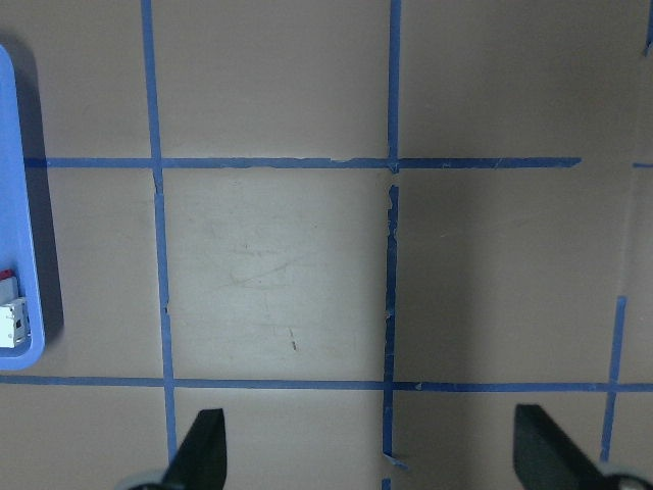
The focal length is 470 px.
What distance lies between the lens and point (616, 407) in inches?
20.18

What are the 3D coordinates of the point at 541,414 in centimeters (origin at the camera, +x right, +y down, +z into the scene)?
(6.0, 4.9, 13.5)

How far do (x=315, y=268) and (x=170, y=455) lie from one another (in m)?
0.28

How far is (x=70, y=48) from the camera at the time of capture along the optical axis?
46.0cm

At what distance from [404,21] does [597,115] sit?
20.9cm

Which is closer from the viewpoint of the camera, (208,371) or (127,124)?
(127,124)

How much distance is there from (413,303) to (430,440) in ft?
0.52

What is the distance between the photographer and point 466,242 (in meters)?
0.48

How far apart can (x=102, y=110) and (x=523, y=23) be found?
41.8cm

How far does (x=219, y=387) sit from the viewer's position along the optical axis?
0.52 m

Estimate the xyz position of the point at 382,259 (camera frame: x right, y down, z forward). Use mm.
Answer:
(53, 16, 490)

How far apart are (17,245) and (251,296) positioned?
25.0 centimetres

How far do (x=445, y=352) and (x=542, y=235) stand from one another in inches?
6.22

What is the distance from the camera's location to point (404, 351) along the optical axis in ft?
1.66

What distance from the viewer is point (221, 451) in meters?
0.14

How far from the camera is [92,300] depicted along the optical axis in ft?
1.66

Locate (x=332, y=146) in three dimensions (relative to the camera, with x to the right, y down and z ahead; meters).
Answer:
(0.001, -0.097, 0.471)

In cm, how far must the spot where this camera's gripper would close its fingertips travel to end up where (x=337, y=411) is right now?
38.2

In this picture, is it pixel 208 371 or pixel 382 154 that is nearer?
pixel 382 154

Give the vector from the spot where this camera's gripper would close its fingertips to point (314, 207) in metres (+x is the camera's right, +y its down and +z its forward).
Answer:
(-0.028, -0.096, 0.322)

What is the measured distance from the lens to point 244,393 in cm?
52.0

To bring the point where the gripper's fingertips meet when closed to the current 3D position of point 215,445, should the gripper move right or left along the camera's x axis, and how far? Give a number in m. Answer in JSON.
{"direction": "left", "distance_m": 0.044}

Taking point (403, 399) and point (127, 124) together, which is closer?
point (127, 124)

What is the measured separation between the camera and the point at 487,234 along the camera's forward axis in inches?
18.99

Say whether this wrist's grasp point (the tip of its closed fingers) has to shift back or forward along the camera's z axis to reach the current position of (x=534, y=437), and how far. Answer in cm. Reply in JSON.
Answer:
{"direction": "back", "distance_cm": 3.0}
